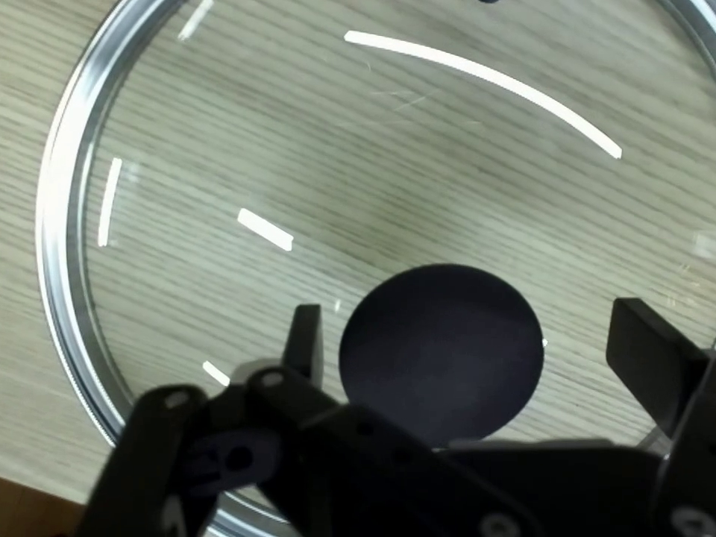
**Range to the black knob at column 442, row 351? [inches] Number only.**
5.7

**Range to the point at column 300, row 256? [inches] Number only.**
8.3

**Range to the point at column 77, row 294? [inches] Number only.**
8.1

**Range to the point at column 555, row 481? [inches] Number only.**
3.4

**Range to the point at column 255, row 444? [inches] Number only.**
4.2

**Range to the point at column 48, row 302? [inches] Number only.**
8.0

